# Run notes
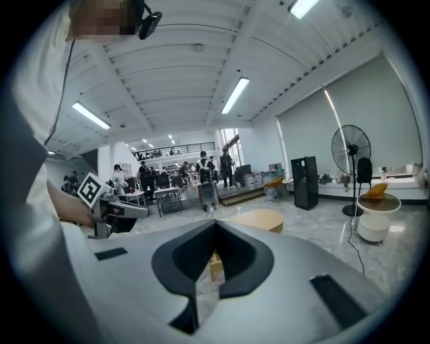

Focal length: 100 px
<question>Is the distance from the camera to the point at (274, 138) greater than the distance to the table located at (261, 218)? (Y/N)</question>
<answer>Y</answer>
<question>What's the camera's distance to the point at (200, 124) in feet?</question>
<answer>Approximately 12 feet</answer>
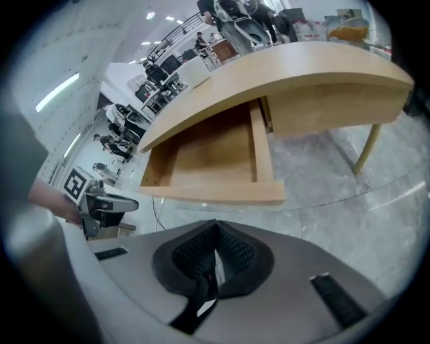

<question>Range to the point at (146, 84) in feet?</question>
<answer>Approximately 8 feet</answer>
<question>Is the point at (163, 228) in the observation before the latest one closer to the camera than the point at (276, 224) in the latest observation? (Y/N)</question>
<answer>N</answer>
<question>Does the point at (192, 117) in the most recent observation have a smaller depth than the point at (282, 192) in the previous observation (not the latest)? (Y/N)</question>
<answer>Y</answer>
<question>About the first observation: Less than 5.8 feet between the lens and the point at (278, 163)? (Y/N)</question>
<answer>N</answer>
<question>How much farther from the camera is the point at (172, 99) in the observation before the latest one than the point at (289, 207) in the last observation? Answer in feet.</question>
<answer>6 feet</answer>
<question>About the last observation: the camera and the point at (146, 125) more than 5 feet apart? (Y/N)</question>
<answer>Y</answer>
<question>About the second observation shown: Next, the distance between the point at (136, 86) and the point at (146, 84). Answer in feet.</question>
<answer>Approximately 5 feet</answer>
